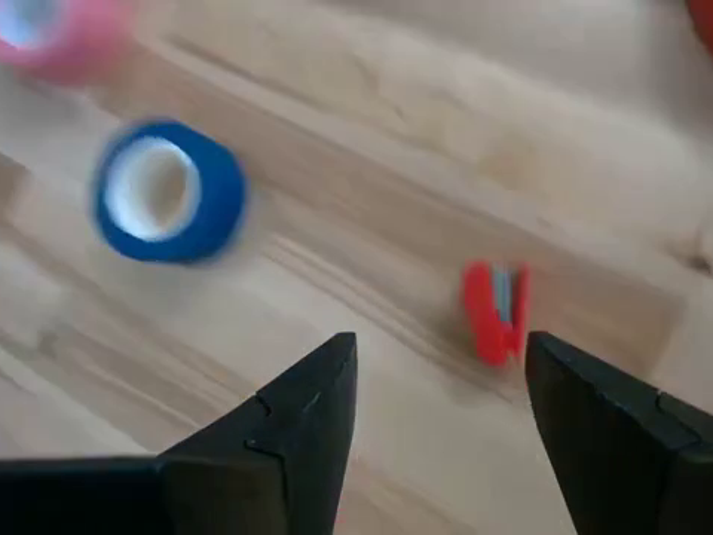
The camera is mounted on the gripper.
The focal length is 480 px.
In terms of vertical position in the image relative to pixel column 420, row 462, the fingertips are further up.
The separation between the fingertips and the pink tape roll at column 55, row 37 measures 241 mm.
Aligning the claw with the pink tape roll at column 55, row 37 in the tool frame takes 173 mm to the left and 79 mm up.
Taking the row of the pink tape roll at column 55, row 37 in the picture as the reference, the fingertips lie below it.
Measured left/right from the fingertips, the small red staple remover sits 27 mm to the right.
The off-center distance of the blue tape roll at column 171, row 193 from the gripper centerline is 122 mm to the left.
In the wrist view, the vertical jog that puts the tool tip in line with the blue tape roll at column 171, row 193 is 8 mm up.
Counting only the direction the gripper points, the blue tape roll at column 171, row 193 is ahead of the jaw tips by 131 mm.
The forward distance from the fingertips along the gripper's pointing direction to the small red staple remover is 85 mm.
